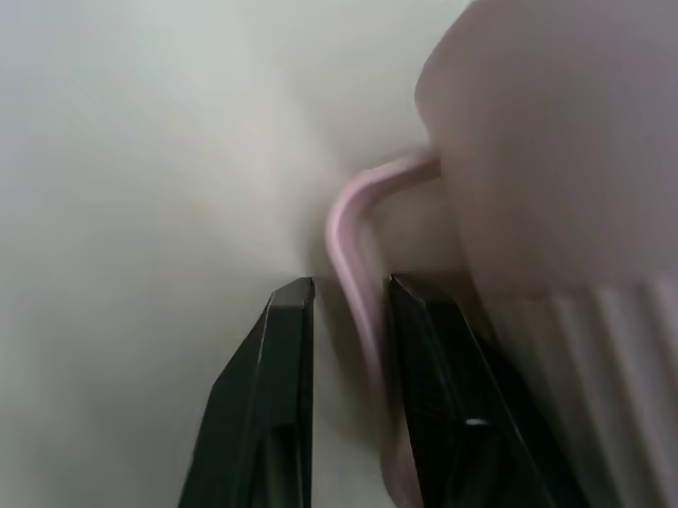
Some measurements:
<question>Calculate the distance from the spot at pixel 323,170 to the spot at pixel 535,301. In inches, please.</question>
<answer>2.3</answer>
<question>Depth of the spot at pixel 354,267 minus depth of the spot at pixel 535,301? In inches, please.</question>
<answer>0.8</answer>
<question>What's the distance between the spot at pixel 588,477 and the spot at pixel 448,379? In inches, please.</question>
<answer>0.9</answer>
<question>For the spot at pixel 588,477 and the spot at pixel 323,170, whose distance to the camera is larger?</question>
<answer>spot at pixel 323,170</answer>
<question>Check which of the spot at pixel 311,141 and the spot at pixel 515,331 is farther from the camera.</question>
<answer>spot at pixel 311,141</answer>
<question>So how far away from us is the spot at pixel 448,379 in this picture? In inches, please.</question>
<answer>2.4</answer>
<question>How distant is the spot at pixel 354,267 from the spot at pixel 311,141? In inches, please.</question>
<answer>1.4</answer>
